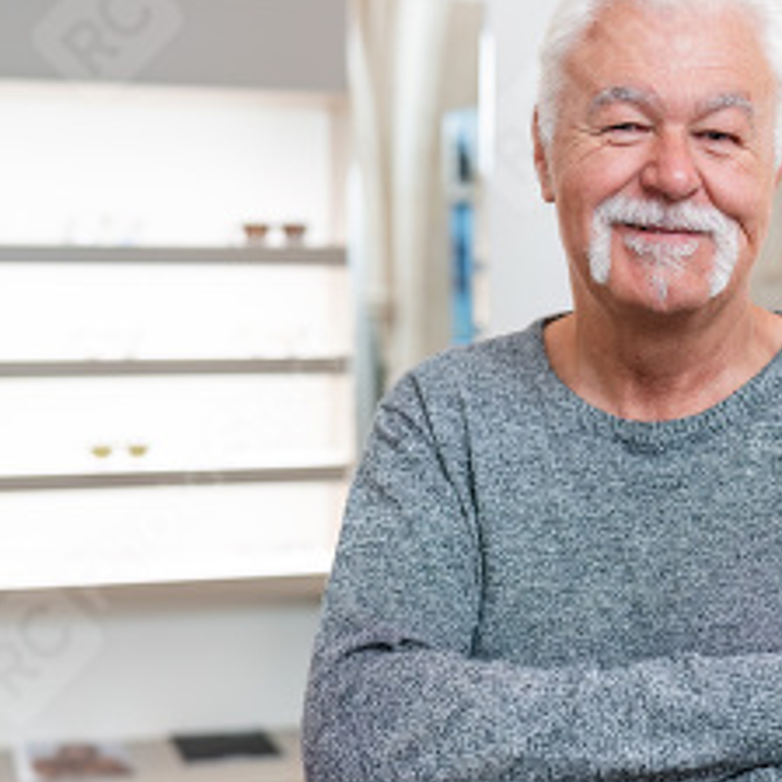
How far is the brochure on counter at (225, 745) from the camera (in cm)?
398.6
